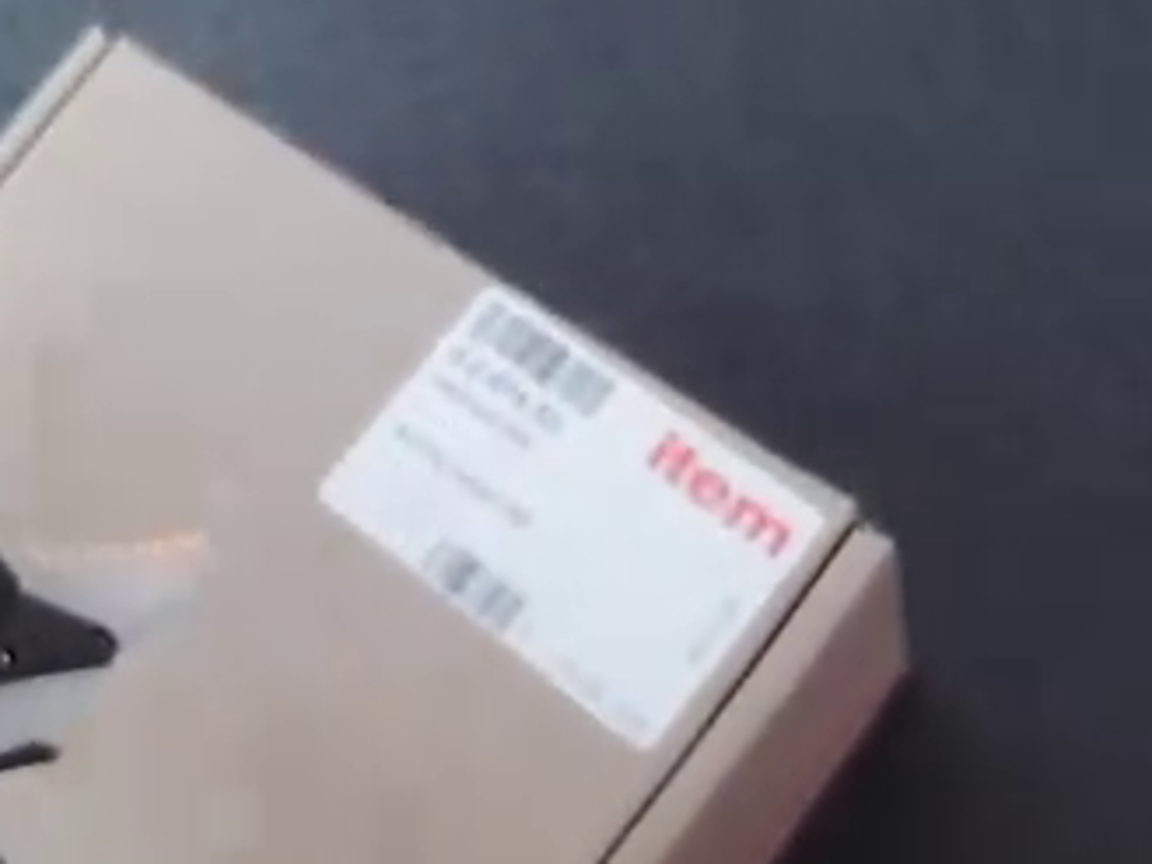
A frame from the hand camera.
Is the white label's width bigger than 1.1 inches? Yep
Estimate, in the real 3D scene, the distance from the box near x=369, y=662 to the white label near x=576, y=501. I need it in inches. 1.6 inches
